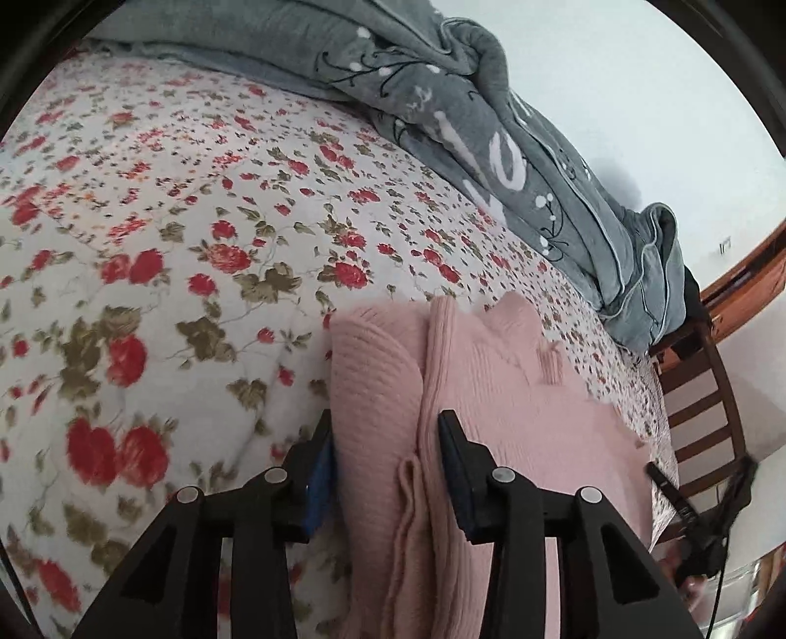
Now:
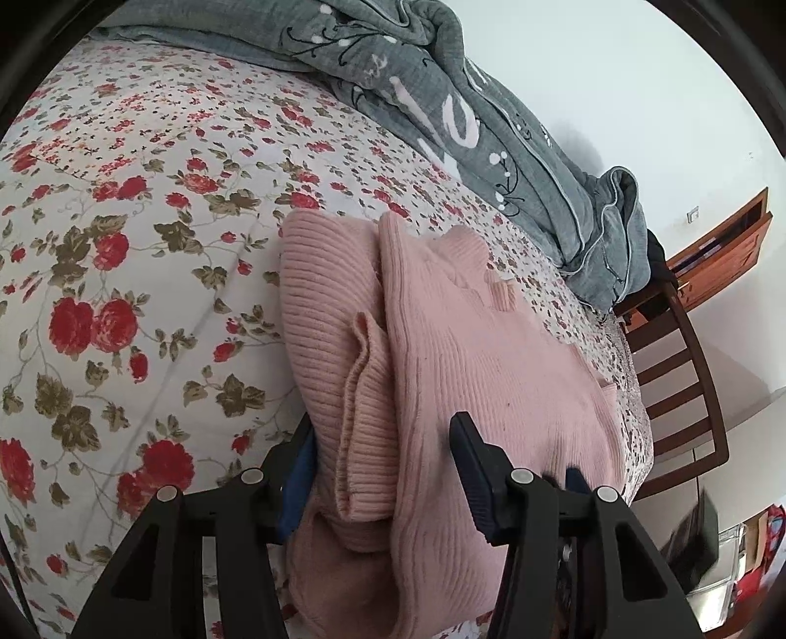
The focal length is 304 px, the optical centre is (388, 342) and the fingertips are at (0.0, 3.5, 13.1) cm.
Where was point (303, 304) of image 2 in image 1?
[357, 436]
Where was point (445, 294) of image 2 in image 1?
[494, 377]
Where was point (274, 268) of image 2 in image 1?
[320, 376]
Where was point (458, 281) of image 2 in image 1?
[510, 361]
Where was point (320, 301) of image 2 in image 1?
[374, 435]
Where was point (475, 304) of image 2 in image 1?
[522, 382]
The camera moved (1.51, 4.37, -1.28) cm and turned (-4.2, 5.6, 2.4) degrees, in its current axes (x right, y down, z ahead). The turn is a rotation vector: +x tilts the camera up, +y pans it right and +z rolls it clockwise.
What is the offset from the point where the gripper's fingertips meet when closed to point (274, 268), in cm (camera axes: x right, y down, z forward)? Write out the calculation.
Same point in image 1: (320, 376)
Lens distortion: small
Without the rotation = (320, 376) rotated by (4.2, -5.6, -2.4) degrees = (290, 358)
Disparity in y = 358 - 268 = 90 px
Pixels from centre = 358 - 342 = 16 px
Depth = (focal length * move down - pixels from centre * move ahead) / disparity = (304 * 4.37 - 16 * (-1.28)) / 90 = (1328.48 - (-20.48)) / 90 = 1348.96 / 90 = 15.0 cm
Right of the camera: about -6.0 cm
Down from the camera: about -3.9 cm
From the fingertips = (right, down, depth) - fingertips = (-6.0, -3.9, 15.0) - (0.0, 3.5, 13.1) = (-6.0, -7.4, 1.9) cm
Is that point where the fingertips would close? no
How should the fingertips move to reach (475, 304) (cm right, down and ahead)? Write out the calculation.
Same point in image 1: (522, 382)
Lens distortion: too large to triangulate
Depth: about 21.3 cm
Right of the camera: about 6.3 cm
Down from the camera: about -2.8 cm
From the fingertips = (right, down, depth) - fingertips = (6.3, -2.8, 21.3) - (0.0, 3.5, 13.1) = (6.3, -6.3, 8.2) cm
Is that point where the fingertips would close? no
